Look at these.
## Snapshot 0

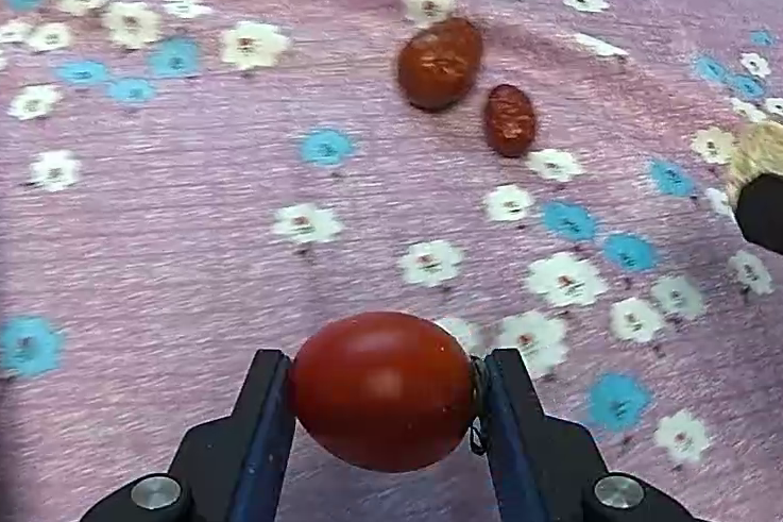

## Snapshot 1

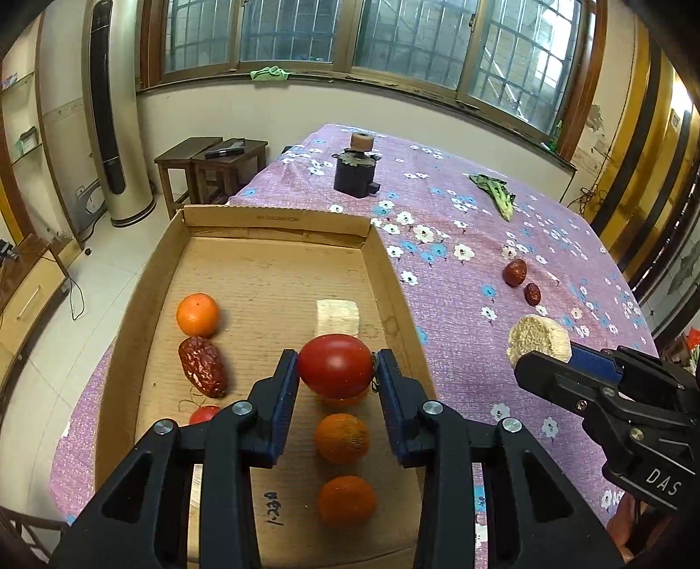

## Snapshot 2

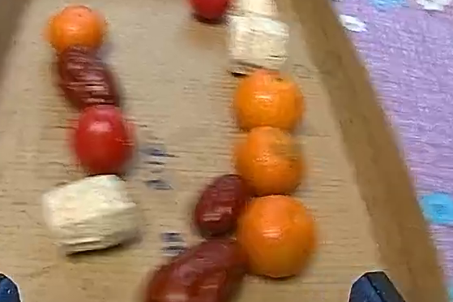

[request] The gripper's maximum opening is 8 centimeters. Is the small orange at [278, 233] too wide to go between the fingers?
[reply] no
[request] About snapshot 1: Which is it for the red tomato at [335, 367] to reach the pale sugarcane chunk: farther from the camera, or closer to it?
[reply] farther
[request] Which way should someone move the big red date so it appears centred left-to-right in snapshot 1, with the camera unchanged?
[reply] right
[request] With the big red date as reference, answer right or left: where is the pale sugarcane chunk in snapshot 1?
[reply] right
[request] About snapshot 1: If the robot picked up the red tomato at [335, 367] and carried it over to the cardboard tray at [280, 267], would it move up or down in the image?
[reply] up
